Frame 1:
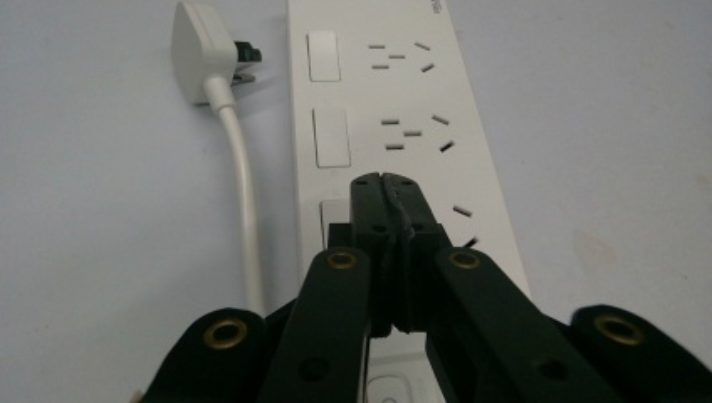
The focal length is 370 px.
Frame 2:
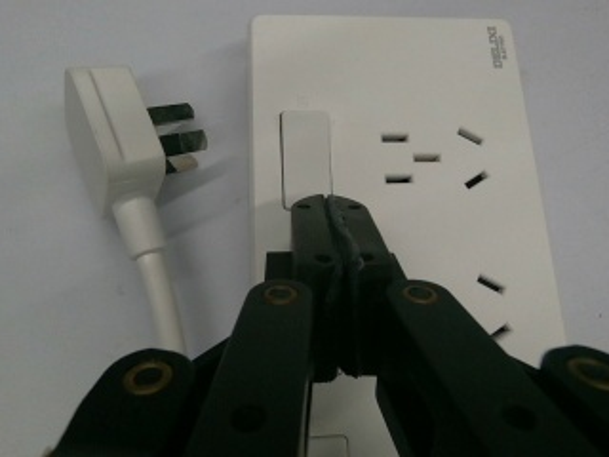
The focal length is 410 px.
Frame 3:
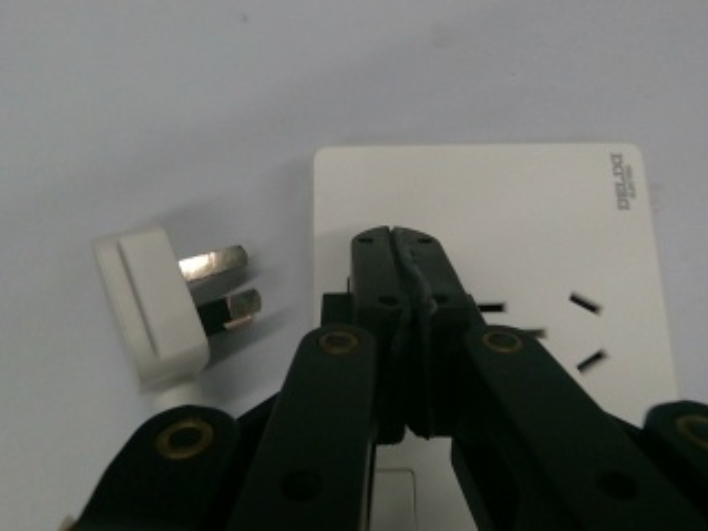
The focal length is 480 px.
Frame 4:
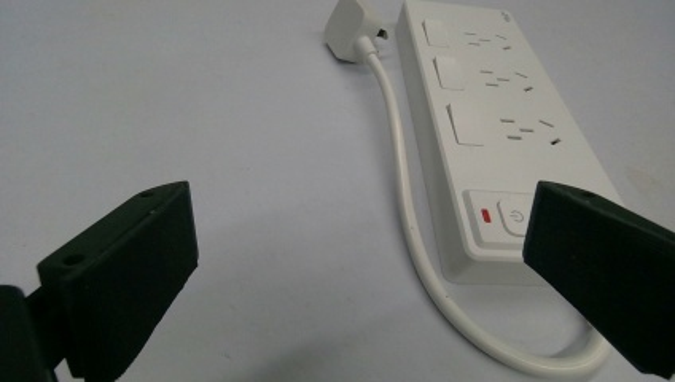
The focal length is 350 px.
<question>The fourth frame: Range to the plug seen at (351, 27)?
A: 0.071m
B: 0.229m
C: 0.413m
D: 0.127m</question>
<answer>B</answer>
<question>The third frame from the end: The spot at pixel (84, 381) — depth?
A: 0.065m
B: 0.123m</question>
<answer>B</answer>
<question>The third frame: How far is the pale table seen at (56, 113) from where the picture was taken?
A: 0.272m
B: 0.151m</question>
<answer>B</answer>
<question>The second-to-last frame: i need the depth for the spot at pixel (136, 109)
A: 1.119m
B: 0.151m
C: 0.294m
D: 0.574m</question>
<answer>B</answer>
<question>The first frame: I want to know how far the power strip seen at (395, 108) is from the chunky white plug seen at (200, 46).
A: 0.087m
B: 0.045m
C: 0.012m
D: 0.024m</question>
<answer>A</answer>
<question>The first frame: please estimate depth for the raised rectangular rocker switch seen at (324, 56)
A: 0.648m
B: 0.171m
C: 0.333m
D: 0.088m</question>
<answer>B</answer>
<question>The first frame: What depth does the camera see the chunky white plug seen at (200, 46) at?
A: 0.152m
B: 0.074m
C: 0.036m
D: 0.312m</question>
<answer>A</answer>
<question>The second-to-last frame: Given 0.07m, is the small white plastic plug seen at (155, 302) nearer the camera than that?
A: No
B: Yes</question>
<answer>A</answer>
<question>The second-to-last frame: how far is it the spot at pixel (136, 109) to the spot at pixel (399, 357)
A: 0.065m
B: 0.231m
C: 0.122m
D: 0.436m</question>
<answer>C</answer>
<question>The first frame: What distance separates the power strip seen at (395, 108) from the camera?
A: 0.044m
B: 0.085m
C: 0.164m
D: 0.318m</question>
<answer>C</answer>
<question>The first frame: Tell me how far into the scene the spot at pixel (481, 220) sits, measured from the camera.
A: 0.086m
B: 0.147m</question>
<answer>B</answer>
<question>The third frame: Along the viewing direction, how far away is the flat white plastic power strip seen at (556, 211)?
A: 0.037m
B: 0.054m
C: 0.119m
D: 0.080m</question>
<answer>C</answer>
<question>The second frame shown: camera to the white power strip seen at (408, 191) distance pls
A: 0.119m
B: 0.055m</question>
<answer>A</answer>
